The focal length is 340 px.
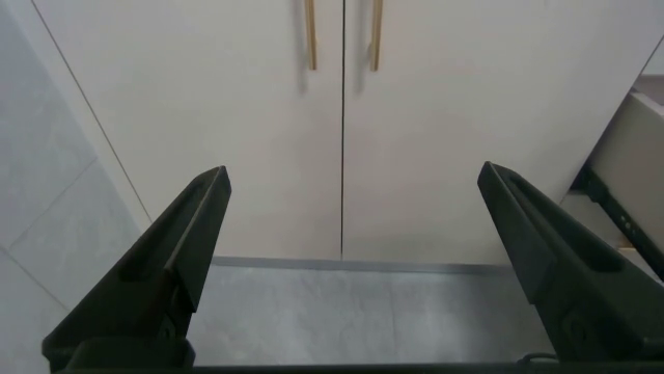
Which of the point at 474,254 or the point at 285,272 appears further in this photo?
the point at 285,272

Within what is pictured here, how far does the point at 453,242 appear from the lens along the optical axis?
2.183 ft

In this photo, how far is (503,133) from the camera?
49.4cm

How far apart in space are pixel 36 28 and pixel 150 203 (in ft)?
1.049

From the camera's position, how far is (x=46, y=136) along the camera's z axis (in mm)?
481

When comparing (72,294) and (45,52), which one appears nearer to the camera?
(45,52)

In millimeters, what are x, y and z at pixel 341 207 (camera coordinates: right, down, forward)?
(23, 24, 620)

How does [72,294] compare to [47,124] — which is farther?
[72,294]

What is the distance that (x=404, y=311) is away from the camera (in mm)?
756

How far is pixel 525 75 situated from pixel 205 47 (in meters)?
0.425

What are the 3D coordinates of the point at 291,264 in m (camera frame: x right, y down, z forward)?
(-0.094, 0.173, 0.826)

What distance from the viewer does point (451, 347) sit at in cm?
70.2

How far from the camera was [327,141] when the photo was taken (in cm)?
52.5

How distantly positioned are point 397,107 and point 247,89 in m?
0.217

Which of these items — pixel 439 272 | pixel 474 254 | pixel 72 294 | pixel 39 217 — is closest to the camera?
pixel 39 217

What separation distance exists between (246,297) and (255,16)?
606mm

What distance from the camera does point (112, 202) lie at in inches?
24.47

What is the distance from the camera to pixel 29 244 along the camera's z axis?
470 millimetres

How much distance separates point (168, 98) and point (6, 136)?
205mm

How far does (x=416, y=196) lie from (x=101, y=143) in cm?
55.0

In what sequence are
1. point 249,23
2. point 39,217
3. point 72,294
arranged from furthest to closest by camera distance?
point 72,294 → point 39,217 → point 249,23

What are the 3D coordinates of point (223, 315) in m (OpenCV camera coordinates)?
(-0.240, 0.274, 0.755)

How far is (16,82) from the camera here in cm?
43.4
